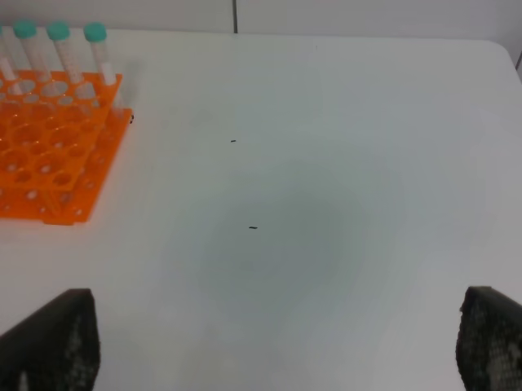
the test tube at (95, 32) L/R:
Left.
the test tube at (95, 32) range from camera:
0.48 metres.
